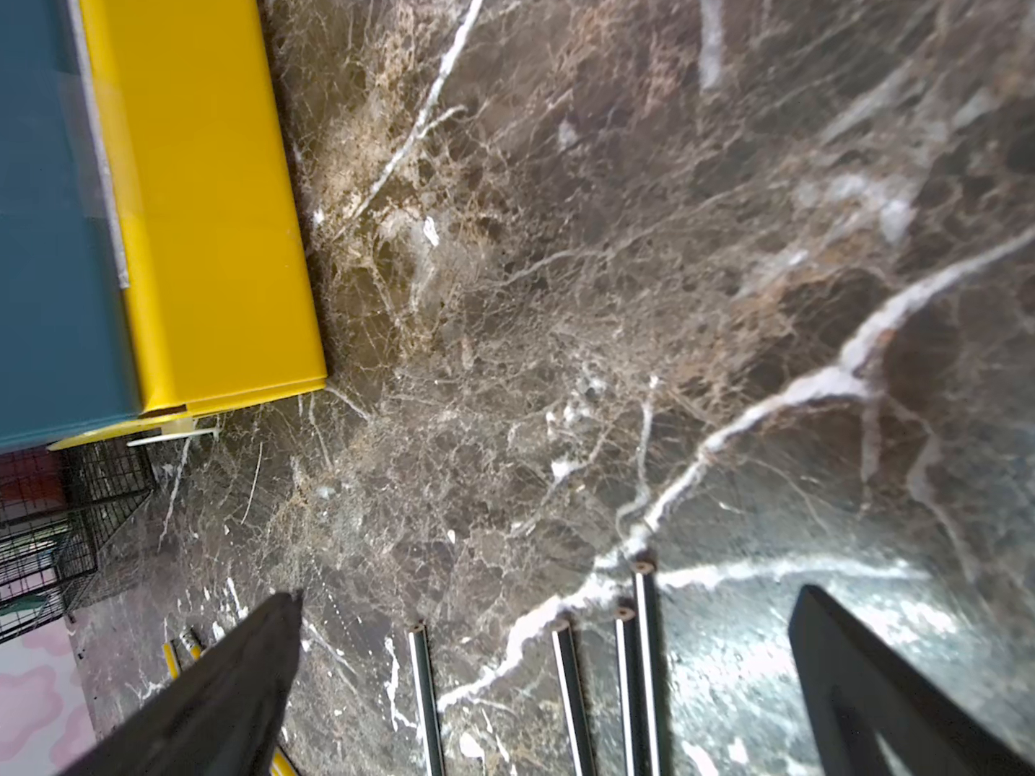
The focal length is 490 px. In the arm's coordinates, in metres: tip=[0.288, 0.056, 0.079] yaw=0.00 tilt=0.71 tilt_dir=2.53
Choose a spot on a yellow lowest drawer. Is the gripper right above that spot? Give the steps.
Yellow lowest drawer: at (220, 308)
Going straight down, the gripper lands at: (666, 503)
Error right in the picture: about -0.169 m
Error up in the picture: about 0.055 m
Picture right, in the arm's axes = (cos(yaw), sin(yaw)) = (cos(0.00), sin(0.00)) = (1.000, 0.000)
Picture up, in the arm's axes = (-sin(yaw), cos(yaw)) = (0.000, 1.000)
Move = error right * picture right + error up * picture up = -0.169 * (1.000, 0.000) + 0.055 * (0.000, 1.000) = (-0.169, 0.055) m
Goal = tip + move = (0.288, 0.056) + (-0.169, 0.055) = (0.119, 0.111) m
Distance to move = sqrt((-0.169)^2 + 0.055^2) = 0.178 m
Lined up (within 0.02 m)? 0.178 >= 0.02, so no
